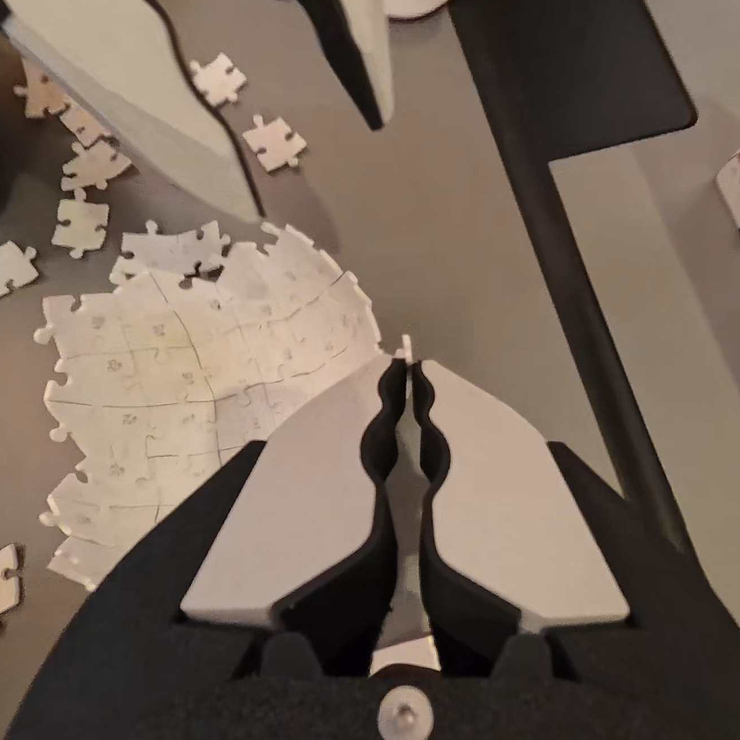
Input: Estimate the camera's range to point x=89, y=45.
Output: It's roughly 0.100 m from the lens.
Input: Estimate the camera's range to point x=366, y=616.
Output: It's roughly 0.071 m from the lens.
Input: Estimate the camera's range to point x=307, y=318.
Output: It's roughly 0.199 m from the lens.
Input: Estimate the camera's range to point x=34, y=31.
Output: It's roughly 0.096 m from the lens.
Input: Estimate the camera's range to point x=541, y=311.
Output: It's roughly 0.236 m from the lens.
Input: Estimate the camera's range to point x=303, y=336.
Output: It's roughly 0.205 m from the lens.
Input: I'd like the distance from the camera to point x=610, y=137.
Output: Looks like 0.261 m.
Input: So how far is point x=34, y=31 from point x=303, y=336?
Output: roughly 0.124 m
